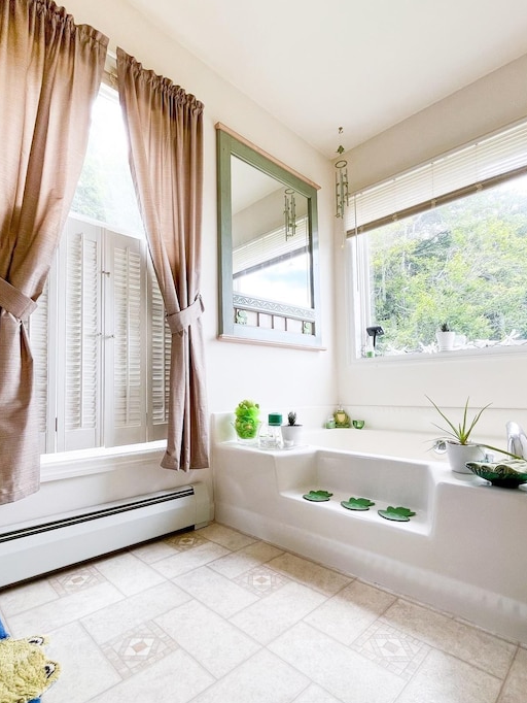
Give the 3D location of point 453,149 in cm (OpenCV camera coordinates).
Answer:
(124, -131, 249)

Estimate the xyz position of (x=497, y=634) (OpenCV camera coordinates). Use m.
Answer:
(0.74, 0.90, 1.11)

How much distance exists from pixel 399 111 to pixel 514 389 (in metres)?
2.06

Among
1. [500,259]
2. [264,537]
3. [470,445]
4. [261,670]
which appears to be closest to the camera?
[261,670]

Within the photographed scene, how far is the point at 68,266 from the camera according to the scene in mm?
1727

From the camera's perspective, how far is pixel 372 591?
1335 mm

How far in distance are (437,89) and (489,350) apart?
175cm

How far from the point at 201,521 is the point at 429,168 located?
276cm

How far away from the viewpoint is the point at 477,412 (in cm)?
224

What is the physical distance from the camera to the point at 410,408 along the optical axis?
2539 mm

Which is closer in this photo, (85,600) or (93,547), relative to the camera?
(85,600)

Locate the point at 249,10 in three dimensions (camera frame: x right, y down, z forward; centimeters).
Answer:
(-8, -177, 198)

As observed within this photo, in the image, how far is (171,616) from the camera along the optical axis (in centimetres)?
114

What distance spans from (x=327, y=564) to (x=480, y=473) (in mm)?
758

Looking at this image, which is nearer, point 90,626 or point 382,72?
point 90,626

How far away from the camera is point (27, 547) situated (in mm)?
1306

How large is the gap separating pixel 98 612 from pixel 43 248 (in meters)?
1.36

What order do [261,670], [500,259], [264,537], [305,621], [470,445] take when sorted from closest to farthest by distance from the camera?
[261,670]
[305,621]
[470,445]
[264,537]
[500,259]

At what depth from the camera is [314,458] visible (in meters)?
1.90

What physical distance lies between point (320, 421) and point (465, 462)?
148cm

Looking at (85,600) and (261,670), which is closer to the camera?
(261,670)

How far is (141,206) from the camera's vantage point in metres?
1.79

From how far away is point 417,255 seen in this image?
2.71 meters
